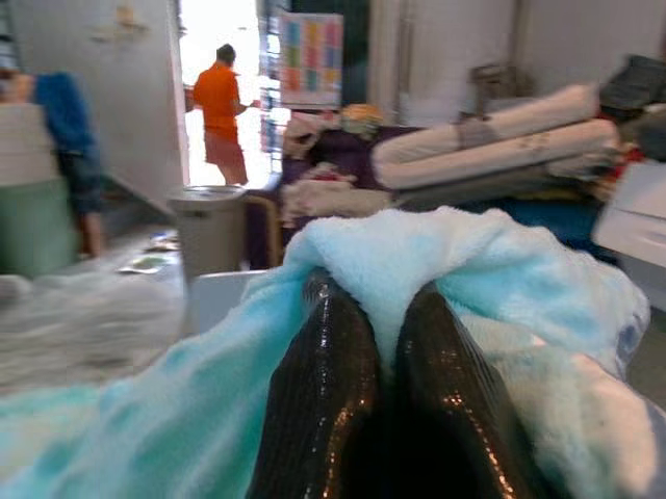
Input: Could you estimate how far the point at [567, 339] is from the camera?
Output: approximately 11.0 centimeters
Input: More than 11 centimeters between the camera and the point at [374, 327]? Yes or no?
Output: no
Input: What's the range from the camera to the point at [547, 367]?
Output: approximately 7.8 centimeters
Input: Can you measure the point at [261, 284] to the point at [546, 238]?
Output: approximately 8.3 centimeters
